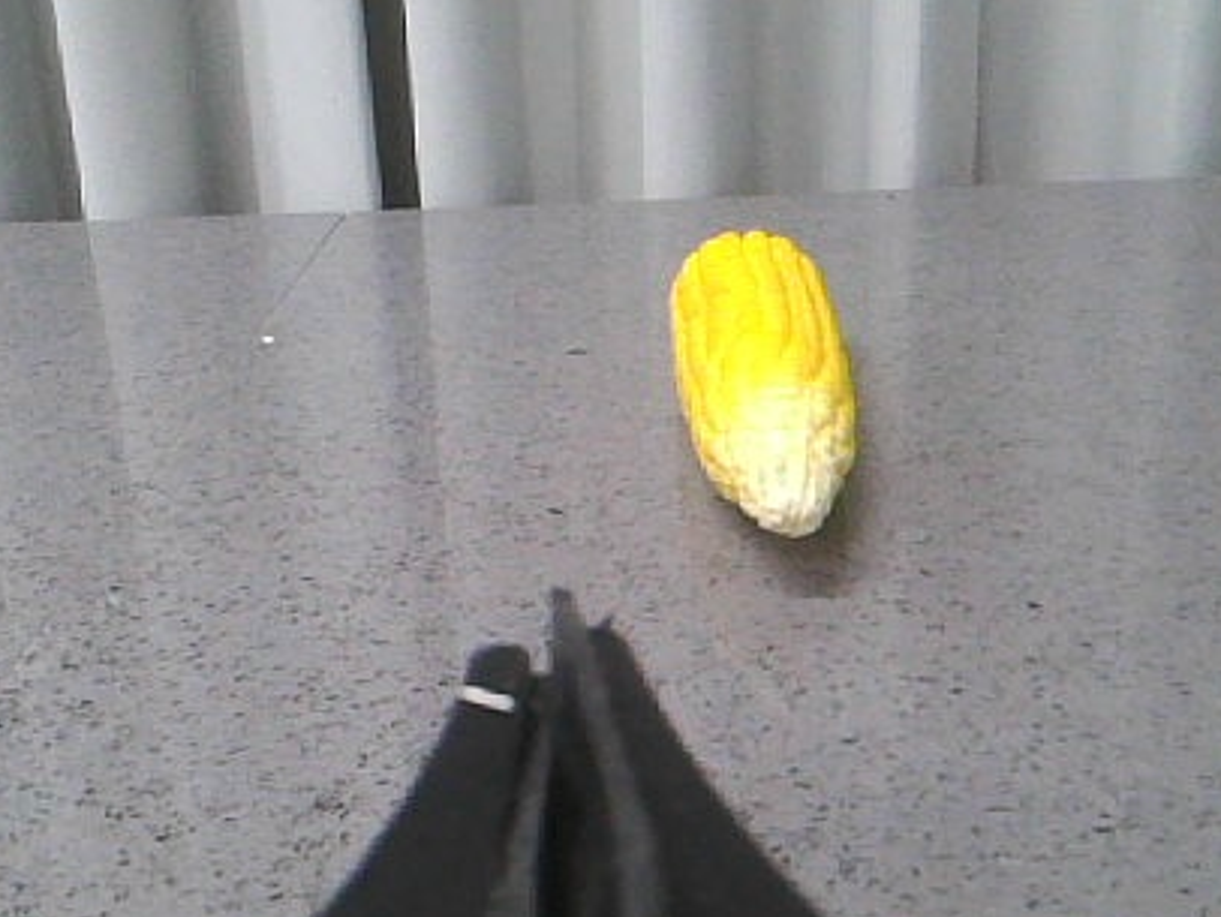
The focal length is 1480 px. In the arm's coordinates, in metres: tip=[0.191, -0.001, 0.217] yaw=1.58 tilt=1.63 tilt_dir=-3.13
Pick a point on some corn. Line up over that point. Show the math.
Corn: pixel (765, 380)
Spot straight below the gripper: below the image
Offset right in the image ≈ 0.049 m
Offset up in the image ≈ 0.256 m
Image right, in the arm's axes = (cos(yaw), sin(yaw)) = (cos(1.58), sin(1.58)) = (-0.009, 1.000)
Image up, in the arm's axes = (-sin(yaw), cos(yaw)) = (-1.000, -0.009)
Move = offset right × image right + offset up × image up = 0.049 × (-0.009, 1.000) + 0.256 × (-1.000, -0.009) = (-0.256, 0.047) m
New position = tip + move = (0.191, -0.001) + (-0.256, 0.047) = (-0.065, 0.046) m
Length of the move = √((-0.256)² + 0.047²) = 0.260 m
Already lined up (within 0.02 m)? 0.260 ≥ 0.02, so no
